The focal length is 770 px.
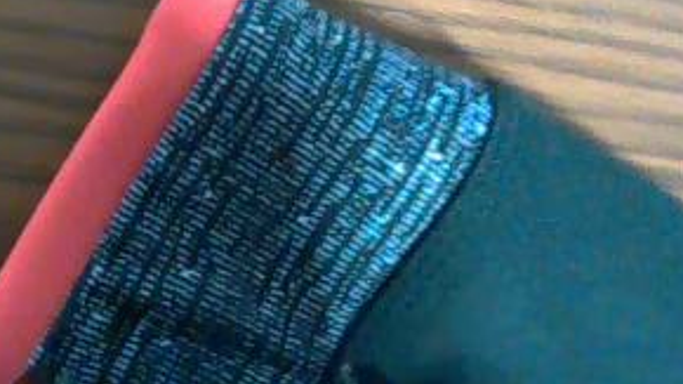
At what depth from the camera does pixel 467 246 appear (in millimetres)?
120

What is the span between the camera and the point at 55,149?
3.84 inches

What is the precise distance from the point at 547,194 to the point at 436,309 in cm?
2.8

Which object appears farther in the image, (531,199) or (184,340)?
(531,199)

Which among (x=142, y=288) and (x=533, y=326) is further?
(x=533, y=326)

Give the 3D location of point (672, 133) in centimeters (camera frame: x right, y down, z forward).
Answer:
(6.0, -1.1, 15.5)

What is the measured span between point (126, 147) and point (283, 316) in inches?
1.19

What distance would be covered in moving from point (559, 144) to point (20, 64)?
0.086m

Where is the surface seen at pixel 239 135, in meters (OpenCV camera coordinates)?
(-0.013, -0.007, 0.098)

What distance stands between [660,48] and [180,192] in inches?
4.06

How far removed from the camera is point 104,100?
101 millimetres

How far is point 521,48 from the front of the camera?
0.138 m

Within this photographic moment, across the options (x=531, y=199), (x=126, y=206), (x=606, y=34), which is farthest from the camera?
(x=606, y=34)

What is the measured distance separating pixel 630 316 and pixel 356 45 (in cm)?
7.0

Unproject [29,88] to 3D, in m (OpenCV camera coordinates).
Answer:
(-0.042, -0.014, 0.096)

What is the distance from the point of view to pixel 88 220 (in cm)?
9.2

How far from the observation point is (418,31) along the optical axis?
128 millimetres

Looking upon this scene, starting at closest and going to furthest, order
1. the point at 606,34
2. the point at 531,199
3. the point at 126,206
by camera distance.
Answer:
the point at 126,206
the point at 531,199
the point at 606,34

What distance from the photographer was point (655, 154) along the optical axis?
0.500ft

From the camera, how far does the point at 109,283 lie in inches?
3.62

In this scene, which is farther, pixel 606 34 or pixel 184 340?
pixel 606 34

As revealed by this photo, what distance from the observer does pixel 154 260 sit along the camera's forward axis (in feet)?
0.309
